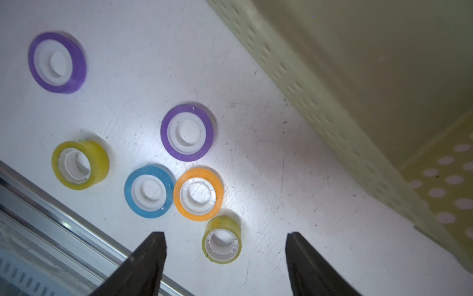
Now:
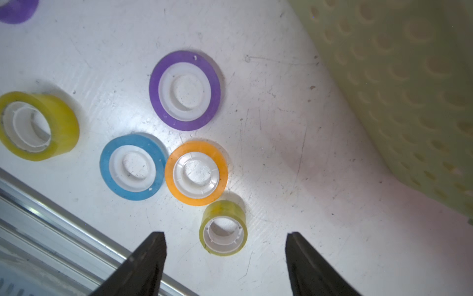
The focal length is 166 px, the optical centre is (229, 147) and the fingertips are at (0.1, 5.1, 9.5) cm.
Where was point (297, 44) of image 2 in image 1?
[269, 92]
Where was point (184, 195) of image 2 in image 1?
[189, 212]
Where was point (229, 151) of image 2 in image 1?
[223, 175]
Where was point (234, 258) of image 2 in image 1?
[233, 266]
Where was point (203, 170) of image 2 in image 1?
[203, 191]
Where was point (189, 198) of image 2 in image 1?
[193, 215]
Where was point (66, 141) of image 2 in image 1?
[100, 173]
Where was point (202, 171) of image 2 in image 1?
[202, 192]
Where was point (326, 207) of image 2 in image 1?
[309, 219]
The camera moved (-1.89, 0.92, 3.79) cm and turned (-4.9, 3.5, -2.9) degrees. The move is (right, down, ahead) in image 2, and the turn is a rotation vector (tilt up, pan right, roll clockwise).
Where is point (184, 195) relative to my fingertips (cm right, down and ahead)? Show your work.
In image 1: (189, 212)
Lens distortion: small
Without the rotation = (189, 212) rotated by (4.9, -3.5, 2.9) degrees = (177, 195)
Disparity in x = 177 - 184 = -7 px, too small to triangulate
Depth by eye ~ 14.9 cm
Right of the camera ~ -4.0 cm
Down from the camera ~ 4.0 cm
From the fingertips = (right, down, depth) - fingertips = (-4.0, 4.0, 14.9) - (0.1, 5.1, 9.5) = (-4.1, -1.1, 5.4) cm
Between the fingers? no
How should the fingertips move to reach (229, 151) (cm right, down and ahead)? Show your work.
In image 1: (223, 175)
Lens distortion: small
Without the rotation = (223, 175) rotated by (4.9, -3.5, 2.9) degrees = (212, 160)
Disparity in x = 212 - 229 = -17 px
Pixels from centre = 212 - 229 = -17 px
Depth = (focal length * move right - pixels from centre * move ahead) / disparity = (166 * (-1.89) - (-17) * 3.79) / (-17) = (-313.74 - (-64.43)) / (-17) = -249.31 / (-17) = 14.7 cm
Right of the camera = (x - centre x) * depth / focal length = (229 - 229) * 14.7 / 166 = 0.0 cm
Down from the camera = (y - centre y) * depth / focal length = (151 - 147) * 14.7 / 166 = 0.4 cm
From the fingertips = (right, down, depth) - fingertips = (0.0, 0.4, 14.7) - (0.1, 5.1, 9.5) = (-0.1, -4.7, 5.2) cm
Between the fingers? no
